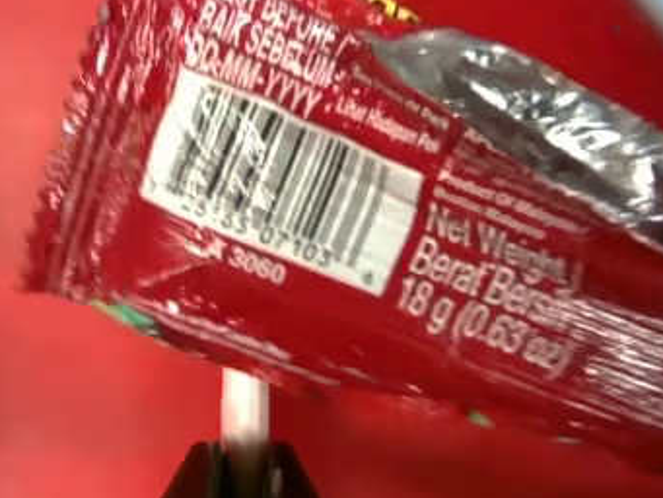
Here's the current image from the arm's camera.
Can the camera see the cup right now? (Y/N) N
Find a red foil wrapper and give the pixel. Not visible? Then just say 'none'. [403, 234]
